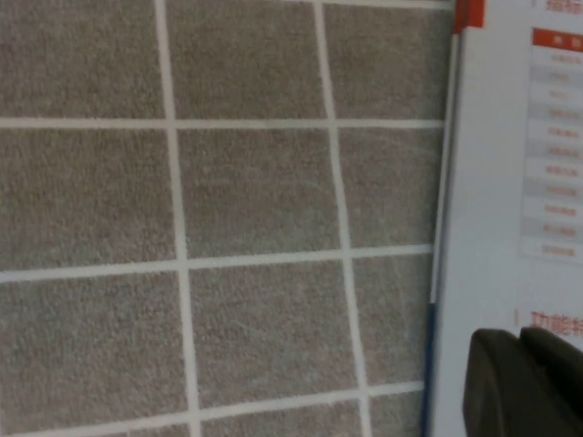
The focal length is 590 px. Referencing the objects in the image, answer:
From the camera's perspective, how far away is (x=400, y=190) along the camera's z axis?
0.214 meters

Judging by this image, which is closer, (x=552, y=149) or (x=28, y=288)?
(x=28, y=288)

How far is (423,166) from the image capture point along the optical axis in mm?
218

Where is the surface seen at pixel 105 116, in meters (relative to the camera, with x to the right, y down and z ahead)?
(-0.060, -0.033, 0.191)

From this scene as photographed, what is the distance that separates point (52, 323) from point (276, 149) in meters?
0.091

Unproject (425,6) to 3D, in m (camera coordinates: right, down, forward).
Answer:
(0.052, -0.082, 0.231)

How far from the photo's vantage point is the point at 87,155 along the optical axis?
187mm

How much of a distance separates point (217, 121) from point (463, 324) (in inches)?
4.29

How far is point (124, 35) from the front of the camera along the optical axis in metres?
0.198

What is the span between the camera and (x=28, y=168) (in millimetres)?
181

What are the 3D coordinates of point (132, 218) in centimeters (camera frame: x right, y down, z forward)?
(-5.0, 0.0, 18.7)

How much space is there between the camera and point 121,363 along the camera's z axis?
178mm

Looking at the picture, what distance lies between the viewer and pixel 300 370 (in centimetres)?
19.1

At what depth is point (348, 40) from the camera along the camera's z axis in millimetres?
220

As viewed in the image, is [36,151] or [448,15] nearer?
[36,151]

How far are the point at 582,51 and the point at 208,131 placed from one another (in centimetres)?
14.6

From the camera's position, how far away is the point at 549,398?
85mm

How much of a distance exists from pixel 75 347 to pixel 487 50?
175 millimetres
